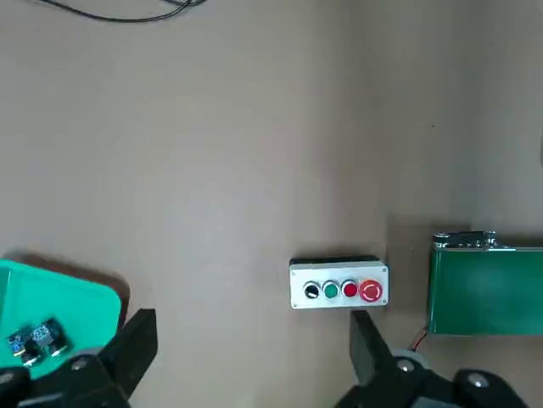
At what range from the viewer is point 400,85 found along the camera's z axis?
0.588 meters

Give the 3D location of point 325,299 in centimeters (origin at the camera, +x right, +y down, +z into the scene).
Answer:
(9.1, 15.7, 57.0)

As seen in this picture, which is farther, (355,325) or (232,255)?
(232,255)

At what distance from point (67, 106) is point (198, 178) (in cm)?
27.8

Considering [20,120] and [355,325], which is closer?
[355,325]

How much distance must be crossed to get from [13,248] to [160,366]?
0.379 m

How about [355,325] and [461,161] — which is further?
[461,161]

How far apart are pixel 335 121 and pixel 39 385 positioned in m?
0.576

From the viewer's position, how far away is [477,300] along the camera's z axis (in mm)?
572

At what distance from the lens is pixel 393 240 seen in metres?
0.626

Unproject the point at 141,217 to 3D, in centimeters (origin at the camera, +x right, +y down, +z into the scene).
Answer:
(-25.5, 1.6, 63.6)

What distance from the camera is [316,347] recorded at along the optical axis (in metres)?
0.661

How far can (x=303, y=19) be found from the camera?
578mm

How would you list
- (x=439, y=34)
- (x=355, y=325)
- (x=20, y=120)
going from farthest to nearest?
(x=20, y=120) > (x=439, y=34) > (x=355, y=325)

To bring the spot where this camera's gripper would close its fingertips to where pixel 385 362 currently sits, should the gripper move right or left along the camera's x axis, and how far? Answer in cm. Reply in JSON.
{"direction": "right", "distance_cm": 4.3}

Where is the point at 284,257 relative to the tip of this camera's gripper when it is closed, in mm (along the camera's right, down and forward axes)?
(31, 44, 482)

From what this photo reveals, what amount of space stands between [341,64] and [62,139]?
539 mm

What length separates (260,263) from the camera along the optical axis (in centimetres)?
64.1

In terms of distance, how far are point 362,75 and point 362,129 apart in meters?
0.096

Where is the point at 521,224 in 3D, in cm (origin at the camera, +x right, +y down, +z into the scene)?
(46.9, 3.0, 61.5)

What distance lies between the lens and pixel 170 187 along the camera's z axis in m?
0.626

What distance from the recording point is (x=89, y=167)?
626mm

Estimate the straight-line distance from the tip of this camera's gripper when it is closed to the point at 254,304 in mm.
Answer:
516

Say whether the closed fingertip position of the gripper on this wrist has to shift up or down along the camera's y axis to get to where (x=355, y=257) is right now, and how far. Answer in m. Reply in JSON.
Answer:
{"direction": "down", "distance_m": 0.043}

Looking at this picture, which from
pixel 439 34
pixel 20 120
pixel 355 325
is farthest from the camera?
pixel 20 120

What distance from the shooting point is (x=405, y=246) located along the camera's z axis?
627 millimetres

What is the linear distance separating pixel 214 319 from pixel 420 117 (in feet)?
1.803
